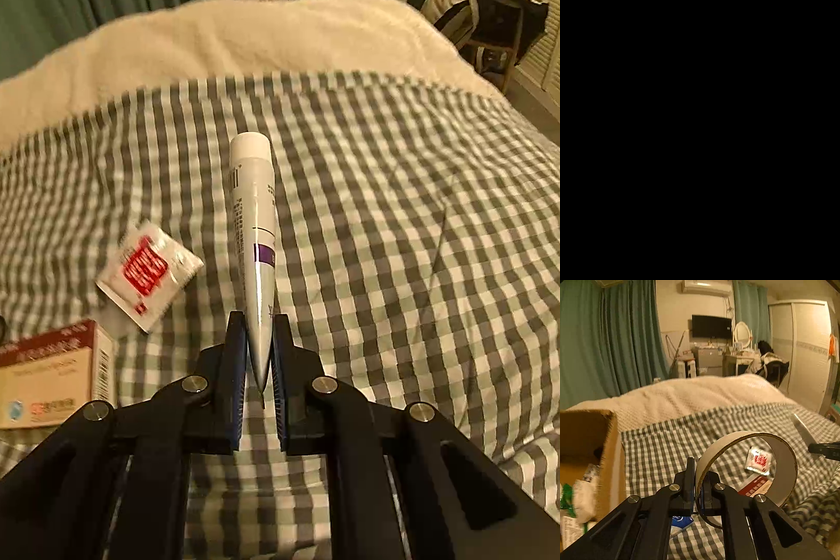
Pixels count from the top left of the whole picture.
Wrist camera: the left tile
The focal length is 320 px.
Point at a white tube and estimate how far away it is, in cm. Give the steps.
Position in the image: (255, 228)
Edge pixels: (239, 265), (275, 263)
Apparent span = √((275 − 239)² + (265 − 263)²) = 36 px
True span ≈ 1.3 cm
Distance from the camera = focal length × true span / apparent span = 320 × 1.3 / 36 = 11.6 cm
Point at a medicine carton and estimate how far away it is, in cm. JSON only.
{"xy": [50, 379], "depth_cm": 15.4}
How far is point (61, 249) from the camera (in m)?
0.244
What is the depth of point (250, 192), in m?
0.122
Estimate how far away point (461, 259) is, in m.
0.180
